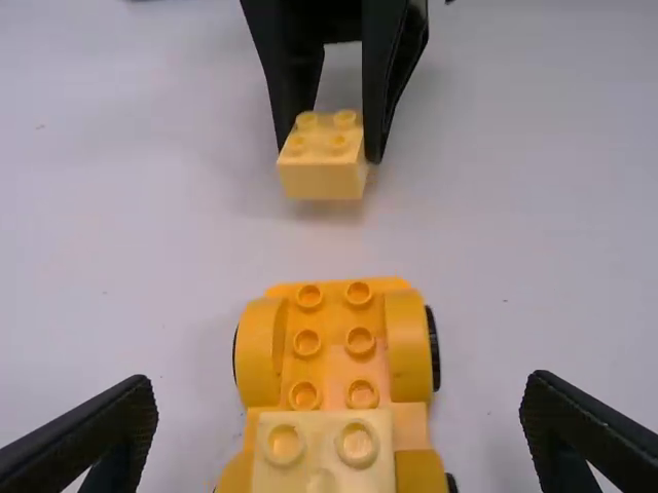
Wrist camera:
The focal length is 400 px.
The camera is separated from the pale-yellow brick at (322, 461) by 9.0 cm.
The TCP must translate sideways to align with the pale-yellow brick at (322, 461), by 0.4 cm left.
